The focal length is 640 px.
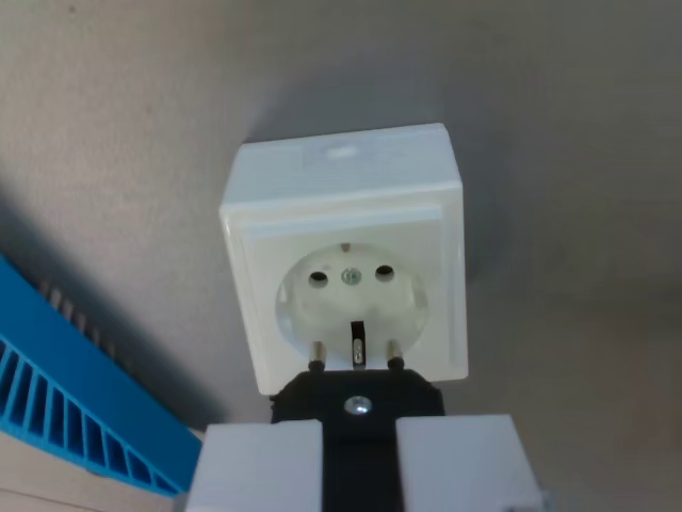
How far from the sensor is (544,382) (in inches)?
9.54

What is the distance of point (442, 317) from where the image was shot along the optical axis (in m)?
0.169

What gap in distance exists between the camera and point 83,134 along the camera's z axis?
198 mm

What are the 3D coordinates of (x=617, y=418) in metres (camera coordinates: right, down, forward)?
(0.105, 0.057, 0.251)

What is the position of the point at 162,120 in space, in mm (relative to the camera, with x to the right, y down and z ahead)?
(-54, -45, 195)

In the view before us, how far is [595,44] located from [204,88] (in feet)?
0.369

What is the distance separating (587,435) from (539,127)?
12.8 centimetres

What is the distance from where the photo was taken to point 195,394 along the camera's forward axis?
0.806 ft

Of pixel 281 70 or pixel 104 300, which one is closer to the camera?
pixel 281 70

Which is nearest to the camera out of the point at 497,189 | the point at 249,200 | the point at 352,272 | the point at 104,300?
the point at 249,200

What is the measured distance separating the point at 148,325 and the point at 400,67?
0.406 ft

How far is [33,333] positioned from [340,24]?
0.132 meters

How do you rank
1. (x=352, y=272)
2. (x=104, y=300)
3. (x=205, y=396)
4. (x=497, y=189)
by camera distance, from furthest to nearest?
1. (x=205, y=396)
2. (x=104, y=300)
3. (x=497, y=189)
4. (x=352, y=272)

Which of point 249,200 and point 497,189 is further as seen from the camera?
point 497,189

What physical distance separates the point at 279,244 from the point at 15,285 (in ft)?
0.332

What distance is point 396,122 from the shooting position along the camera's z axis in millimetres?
195

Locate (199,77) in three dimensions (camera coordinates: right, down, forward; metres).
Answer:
(-0.042, -0.056, 0.189)

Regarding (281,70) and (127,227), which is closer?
(281,70)

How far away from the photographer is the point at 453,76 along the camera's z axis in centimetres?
18.9

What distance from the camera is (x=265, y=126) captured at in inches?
7.71

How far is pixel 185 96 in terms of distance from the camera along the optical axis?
19.2cm

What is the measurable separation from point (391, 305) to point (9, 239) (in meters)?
0.129

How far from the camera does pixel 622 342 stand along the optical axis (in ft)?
0.766
